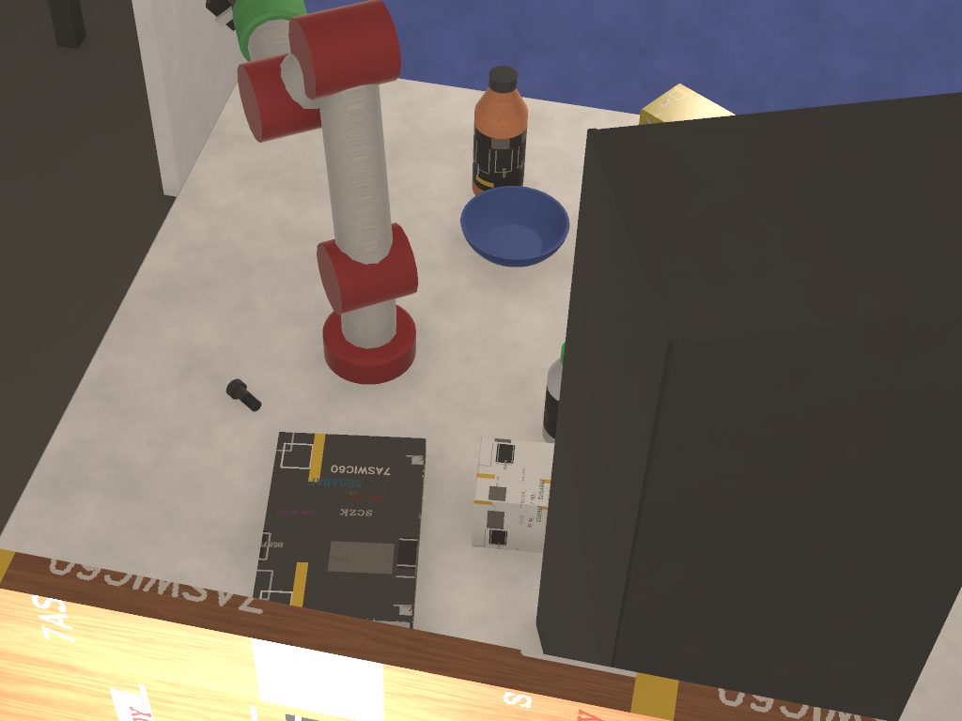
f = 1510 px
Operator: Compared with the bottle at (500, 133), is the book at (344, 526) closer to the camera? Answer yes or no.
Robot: Yes.
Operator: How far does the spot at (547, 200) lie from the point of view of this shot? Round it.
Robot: 1.6 meters.
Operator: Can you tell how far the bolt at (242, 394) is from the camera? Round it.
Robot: 1.4 meters.
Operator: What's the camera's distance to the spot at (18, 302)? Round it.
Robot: 2.7 meters.
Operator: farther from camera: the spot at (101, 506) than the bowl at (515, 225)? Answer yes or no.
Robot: No.
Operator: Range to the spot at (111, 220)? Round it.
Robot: 2.9 meters.
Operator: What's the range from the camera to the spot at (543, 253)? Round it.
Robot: 1.6 meters.
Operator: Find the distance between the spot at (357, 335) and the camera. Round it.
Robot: 1.4 meters.
